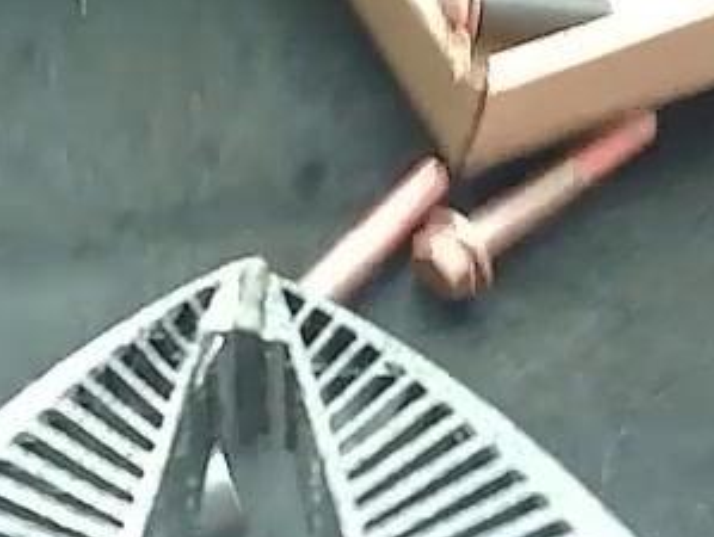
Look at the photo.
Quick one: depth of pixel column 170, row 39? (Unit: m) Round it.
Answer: About 0.28 m from the camera.
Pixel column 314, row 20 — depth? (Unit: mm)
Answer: Looks like 287 mm.
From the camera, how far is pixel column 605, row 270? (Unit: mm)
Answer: It's 260 mm away.
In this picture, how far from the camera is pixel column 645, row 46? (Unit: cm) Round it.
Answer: That's 25 cm.
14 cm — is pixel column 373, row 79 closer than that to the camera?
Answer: No.
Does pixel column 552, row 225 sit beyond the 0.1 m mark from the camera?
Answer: Yes.
